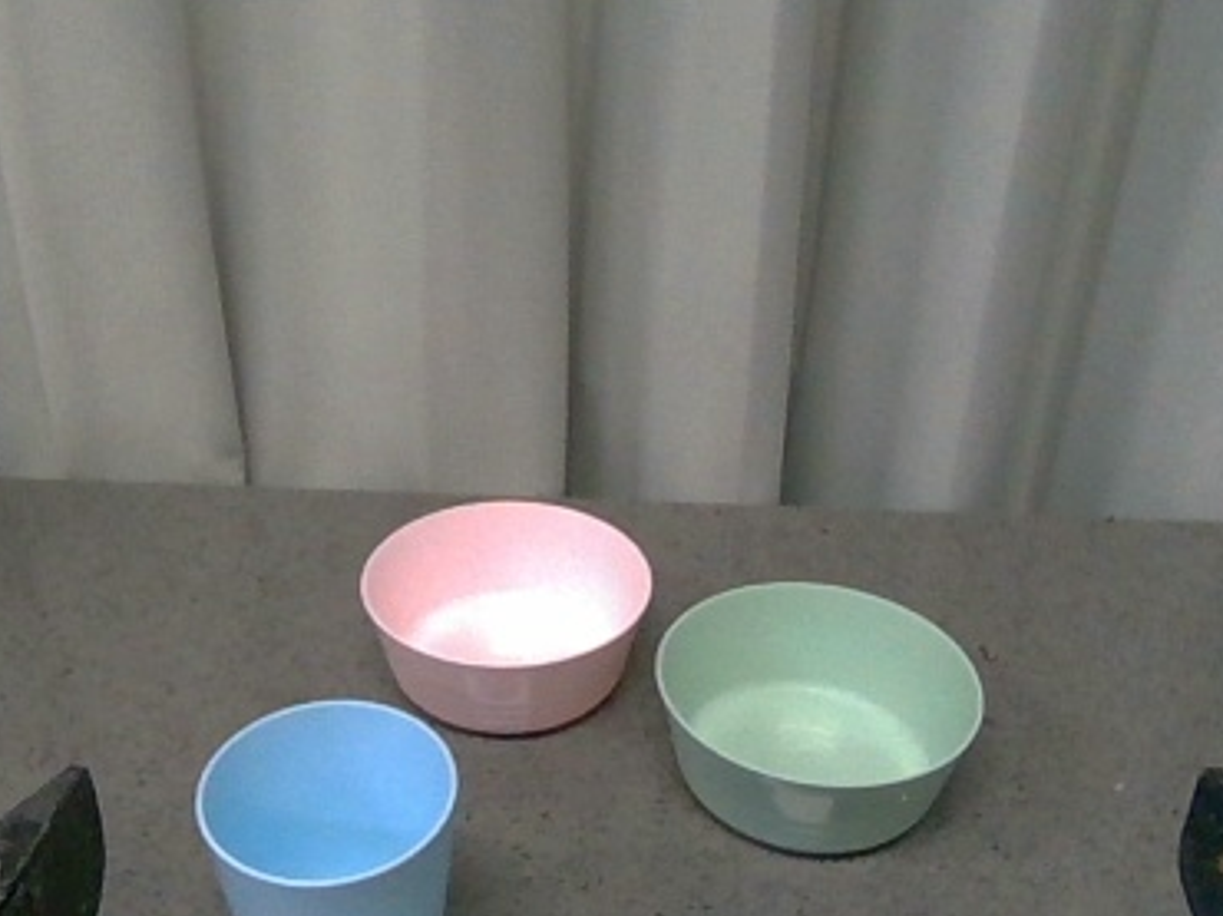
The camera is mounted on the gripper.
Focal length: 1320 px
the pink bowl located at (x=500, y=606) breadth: 4.5 in
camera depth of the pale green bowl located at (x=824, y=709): 21.3 in
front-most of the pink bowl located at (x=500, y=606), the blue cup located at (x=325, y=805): the blue cup
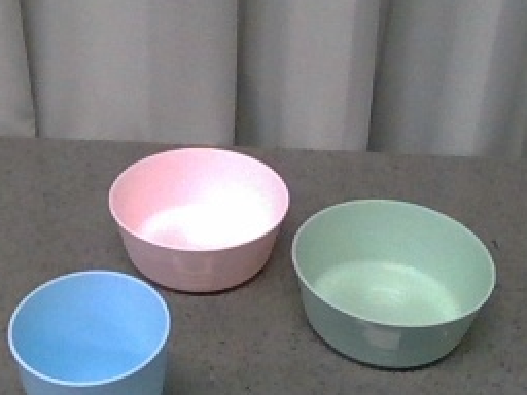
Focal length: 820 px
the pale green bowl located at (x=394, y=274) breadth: 4.6 in
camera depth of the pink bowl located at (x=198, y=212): 23.9 in
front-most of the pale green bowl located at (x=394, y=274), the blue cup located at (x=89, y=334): the blue cup
